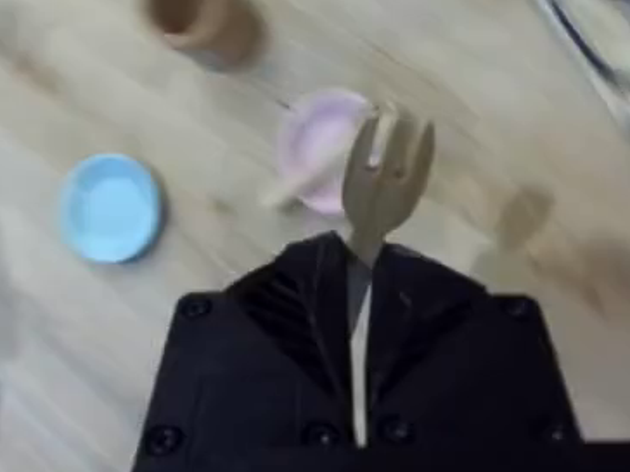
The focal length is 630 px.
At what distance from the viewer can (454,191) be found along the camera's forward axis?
0.40 metres

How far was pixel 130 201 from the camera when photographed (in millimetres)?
464

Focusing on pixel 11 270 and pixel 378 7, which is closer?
pixel 378 7

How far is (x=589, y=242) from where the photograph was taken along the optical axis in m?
0.38

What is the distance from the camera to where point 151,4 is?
15.83 inches

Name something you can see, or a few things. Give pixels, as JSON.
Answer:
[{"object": "wooden fork", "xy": [385, 172]}]

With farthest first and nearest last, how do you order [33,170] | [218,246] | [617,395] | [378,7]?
[33,170], [218,246], [378,7], [617,395]

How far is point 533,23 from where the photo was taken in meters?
0.39

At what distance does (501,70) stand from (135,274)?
0.29 meters

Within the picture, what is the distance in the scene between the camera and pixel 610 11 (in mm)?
363

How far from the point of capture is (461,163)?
1.311ft

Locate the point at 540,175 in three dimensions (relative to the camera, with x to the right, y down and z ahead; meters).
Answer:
(0.140, -0.038, 0.385)

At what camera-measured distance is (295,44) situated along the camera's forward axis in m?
0.43

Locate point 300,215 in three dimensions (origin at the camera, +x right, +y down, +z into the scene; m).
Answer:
(-0.010, -0.014, 0.431)

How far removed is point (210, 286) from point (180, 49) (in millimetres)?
161

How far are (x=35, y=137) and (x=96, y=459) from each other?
24.4 cm

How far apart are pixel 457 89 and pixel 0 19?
0.36 meters

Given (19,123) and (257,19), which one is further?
(19,123)
